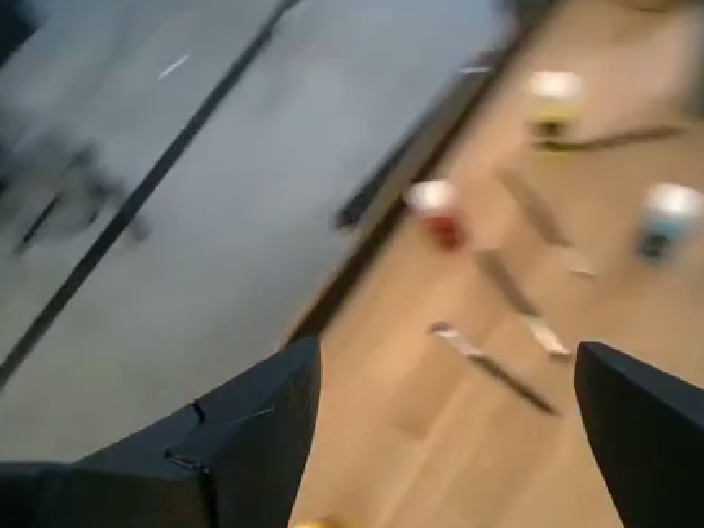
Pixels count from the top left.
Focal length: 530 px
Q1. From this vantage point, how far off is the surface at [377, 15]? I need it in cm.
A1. It's about 181.5 centimetres away.

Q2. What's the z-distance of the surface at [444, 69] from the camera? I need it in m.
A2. 1.650 metres or so.

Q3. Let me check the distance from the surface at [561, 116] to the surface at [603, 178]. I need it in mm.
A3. About 84 millimetres apart.

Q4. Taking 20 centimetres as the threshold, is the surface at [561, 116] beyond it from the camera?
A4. yes

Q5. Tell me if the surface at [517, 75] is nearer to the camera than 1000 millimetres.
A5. yes

